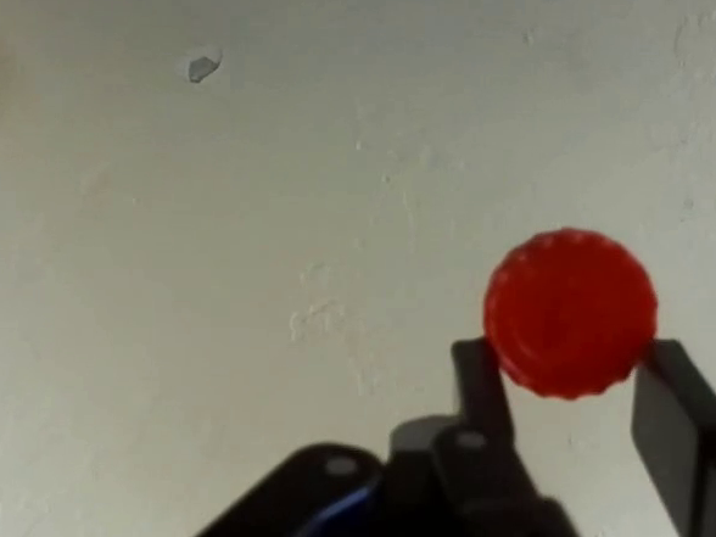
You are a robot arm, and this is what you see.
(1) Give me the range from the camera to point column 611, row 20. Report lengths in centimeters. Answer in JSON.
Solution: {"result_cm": 35.6}
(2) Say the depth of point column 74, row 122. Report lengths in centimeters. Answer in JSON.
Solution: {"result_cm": 37.6}
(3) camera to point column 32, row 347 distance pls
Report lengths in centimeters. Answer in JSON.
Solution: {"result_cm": 38.1}
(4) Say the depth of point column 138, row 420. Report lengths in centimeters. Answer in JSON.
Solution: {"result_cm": 37.8}
